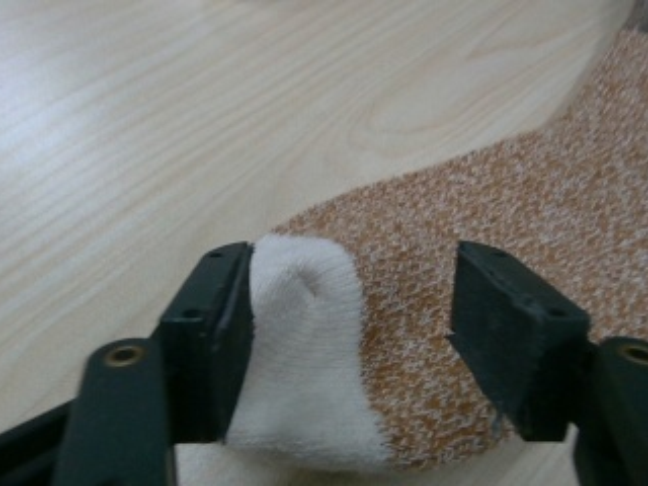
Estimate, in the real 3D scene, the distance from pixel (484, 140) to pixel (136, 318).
approx. 14.9 centimeters

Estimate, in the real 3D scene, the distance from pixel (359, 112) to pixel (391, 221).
approx. 7.9 centimeters

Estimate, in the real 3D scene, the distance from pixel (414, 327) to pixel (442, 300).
approx. 1.2 centimeters

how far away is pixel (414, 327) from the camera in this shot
approx. 10.8 centimeters

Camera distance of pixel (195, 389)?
approx. 6.7 centimeters

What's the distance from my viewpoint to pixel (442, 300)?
approx. 11.4 centimeters

